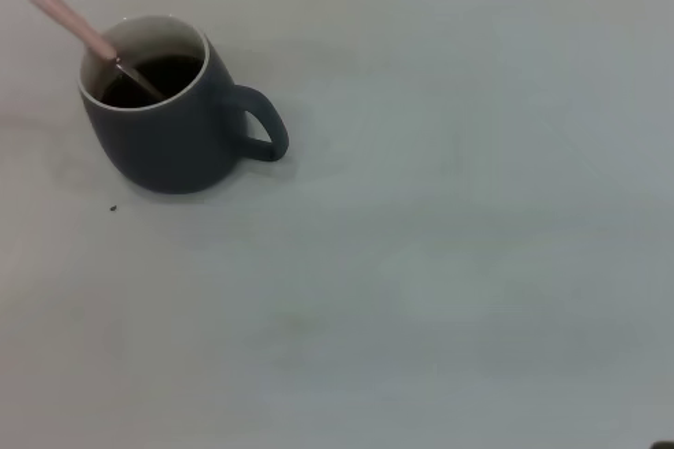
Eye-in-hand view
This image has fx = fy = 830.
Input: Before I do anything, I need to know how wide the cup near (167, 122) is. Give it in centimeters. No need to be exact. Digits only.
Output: 9
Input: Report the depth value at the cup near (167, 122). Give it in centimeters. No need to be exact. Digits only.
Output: 51
